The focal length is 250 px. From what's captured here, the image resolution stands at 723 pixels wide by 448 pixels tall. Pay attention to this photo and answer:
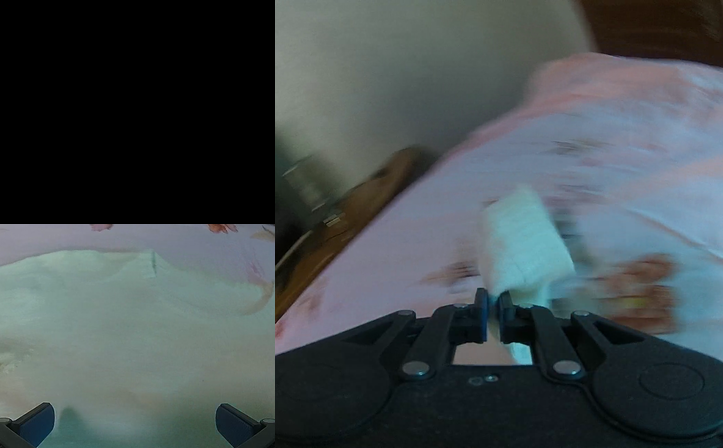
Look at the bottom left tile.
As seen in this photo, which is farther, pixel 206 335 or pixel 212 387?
pixel 206 335

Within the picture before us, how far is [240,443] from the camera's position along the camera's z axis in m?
0.105

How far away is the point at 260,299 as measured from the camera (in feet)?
0.820

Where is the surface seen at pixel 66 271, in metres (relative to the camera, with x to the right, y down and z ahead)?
(-0.076, -0.070, 0.253)

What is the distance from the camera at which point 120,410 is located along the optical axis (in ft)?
0.557

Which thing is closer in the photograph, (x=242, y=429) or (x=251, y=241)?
(x=242, y=429)

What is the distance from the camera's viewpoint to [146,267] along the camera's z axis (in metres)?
0.259

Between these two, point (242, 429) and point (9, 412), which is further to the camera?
point (9, 412)

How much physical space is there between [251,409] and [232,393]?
20 mm

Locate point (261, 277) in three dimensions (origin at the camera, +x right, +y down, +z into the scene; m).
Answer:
(0.156, -0.075, 0.276)

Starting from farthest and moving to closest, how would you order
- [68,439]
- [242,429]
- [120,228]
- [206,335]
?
[120,228], [206,335], [68,439], [242,429]

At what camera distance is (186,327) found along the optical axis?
0.218 m

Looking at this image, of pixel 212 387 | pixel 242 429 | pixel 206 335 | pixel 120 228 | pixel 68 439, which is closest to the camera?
pixel 242 429

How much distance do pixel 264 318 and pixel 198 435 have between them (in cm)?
14.5

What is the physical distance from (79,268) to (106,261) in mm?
30

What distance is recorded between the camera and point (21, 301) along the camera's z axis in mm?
225

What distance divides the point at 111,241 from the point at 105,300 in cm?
10.7

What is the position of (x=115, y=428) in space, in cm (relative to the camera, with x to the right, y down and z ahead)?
(-1.6, 6.3, 16.2)

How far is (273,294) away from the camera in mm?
256

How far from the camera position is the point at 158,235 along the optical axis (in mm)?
308

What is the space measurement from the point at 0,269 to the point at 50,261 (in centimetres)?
6.5

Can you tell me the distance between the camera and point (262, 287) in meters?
0.263

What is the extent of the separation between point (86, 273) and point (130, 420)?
0.160 metres
